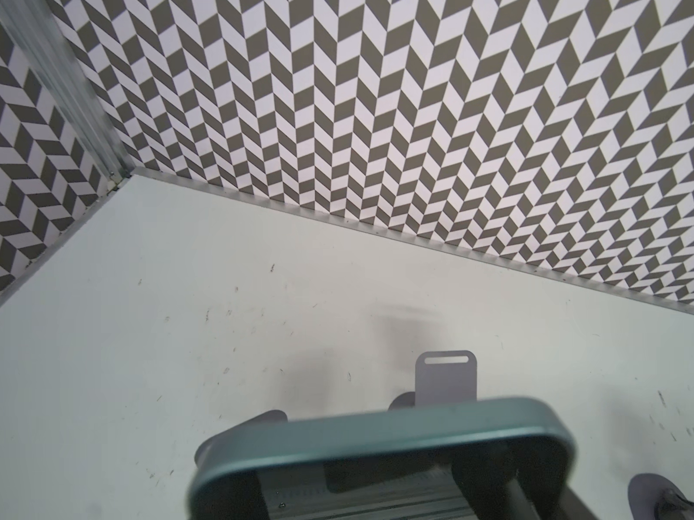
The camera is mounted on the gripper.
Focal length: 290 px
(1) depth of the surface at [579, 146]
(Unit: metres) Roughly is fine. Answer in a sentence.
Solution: The surface at [579, 146] sits 0.34 m from the camera.
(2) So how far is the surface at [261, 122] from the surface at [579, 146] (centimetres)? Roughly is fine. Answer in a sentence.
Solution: The distance from the surface at [261, 122] to the surface at [579, 146] is 41 cm.
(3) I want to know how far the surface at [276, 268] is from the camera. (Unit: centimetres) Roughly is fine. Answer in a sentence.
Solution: The surface at [276, 268] has a depth from the camera of 41 cm.
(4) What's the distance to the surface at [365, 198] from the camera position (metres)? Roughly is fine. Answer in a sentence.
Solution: The surface at [365, 198] is at a depth of 0.47 m.
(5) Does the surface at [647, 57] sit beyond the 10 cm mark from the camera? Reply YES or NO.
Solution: YES
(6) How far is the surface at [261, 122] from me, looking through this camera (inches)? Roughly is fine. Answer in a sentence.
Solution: The surface at [261, 122] is at a depth of 17 in.
